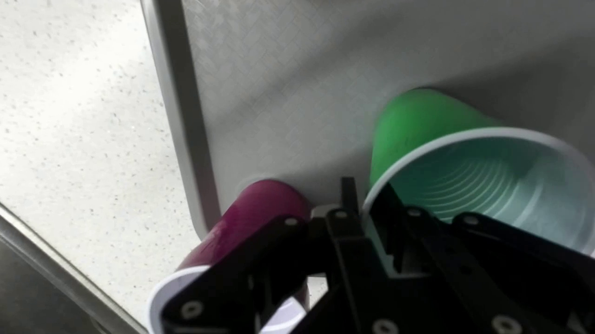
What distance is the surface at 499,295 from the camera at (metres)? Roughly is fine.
0.08 m

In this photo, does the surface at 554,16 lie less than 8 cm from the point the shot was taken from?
No

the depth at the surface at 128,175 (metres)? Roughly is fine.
0.29 m

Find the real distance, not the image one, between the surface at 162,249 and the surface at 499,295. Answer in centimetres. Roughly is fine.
30 cm

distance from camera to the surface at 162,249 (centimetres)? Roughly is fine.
32 cm

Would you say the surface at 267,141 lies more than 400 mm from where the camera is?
No

